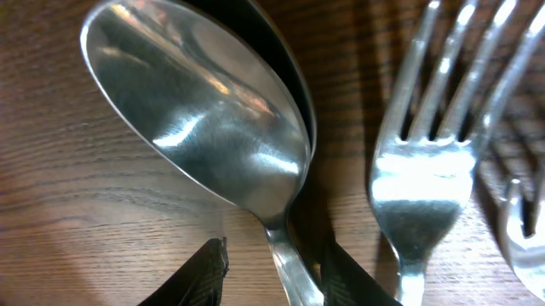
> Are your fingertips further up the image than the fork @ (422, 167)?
No.
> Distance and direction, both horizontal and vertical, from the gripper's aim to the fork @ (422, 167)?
Pointing the fingers straight at the fork @ (422, 167) calls for a shift of 4.1 cm right and 3.7 cm up.
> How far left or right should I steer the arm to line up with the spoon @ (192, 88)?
For the fingers to line up with the spoon @ (192, 88), the hand should shift 2.1 cm left.
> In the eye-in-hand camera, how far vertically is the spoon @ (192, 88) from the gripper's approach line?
To line the gripper up with the spoon @ (192, 88) in its own frame, it must move 5.6 cm up.
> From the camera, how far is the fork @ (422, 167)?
From the viewpoint of this photo, the fork @ (422, 167) is 7.4 cm away.
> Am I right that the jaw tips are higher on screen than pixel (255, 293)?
Yes.
